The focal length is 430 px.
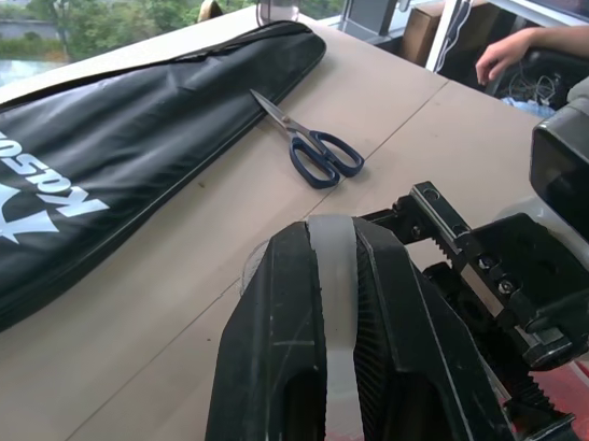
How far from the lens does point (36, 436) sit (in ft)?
0.803

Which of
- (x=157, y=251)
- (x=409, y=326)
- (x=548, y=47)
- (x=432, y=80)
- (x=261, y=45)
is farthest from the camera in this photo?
(x=548, y=47)

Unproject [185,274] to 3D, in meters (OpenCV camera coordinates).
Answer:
(-0.086, 0.043, 0.339)

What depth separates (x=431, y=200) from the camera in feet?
0.561

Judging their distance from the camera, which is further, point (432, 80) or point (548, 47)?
point (548, 47)

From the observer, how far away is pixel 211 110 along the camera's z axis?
452 mm

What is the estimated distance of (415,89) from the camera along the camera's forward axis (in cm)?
64.2

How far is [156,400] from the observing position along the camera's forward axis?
273 millimetres

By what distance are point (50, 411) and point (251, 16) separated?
0.632 meters

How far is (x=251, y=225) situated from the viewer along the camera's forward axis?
0.383 m

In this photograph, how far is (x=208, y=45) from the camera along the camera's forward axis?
58.5 cm

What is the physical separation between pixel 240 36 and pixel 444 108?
31.2cm

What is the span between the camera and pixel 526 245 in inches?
5.60

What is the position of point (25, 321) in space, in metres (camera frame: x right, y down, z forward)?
(-0.188, 0.071, 0.294)

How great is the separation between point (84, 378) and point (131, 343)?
0.035 meters

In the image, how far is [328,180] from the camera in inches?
16.98

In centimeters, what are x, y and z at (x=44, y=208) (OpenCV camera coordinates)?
(-19.7, -1.0, 33.1)

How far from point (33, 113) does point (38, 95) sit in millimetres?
40

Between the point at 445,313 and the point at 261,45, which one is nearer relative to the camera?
the point at 445,313

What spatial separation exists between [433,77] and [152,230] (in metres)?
0.539

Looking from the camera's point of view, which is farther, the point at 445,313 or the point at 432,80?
the point at 432,80

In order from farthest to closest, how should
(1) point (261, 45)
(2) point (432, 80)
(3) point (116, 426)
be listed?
(2) point (432, 80)
(1) point (261, 45)
(3) point (116, 426)

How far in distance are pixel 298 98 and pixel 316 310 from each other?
0.515 m
